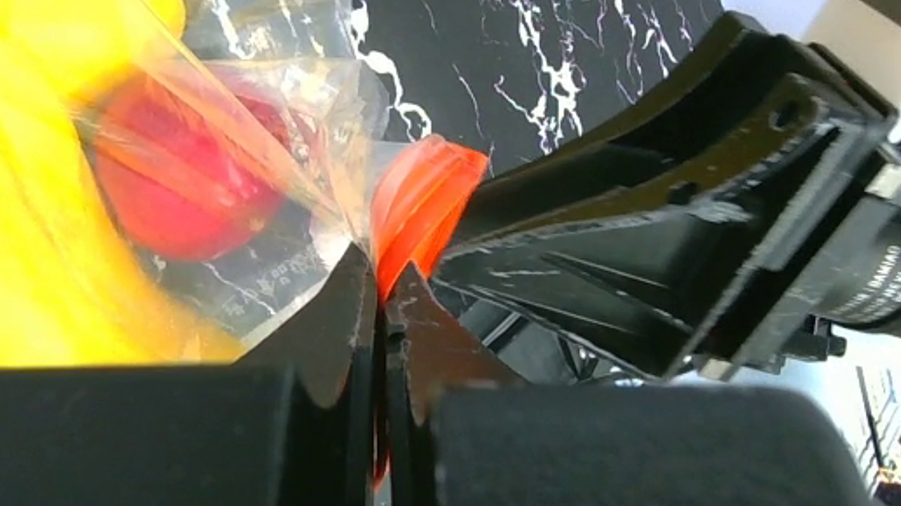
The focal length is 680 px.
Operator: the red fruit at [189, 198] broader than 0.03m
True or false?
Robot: true
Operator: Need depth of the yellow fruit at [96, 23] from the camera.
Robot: approximately 0.254m
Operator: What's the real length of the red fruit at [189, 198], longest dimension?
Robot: approximately 0.074m
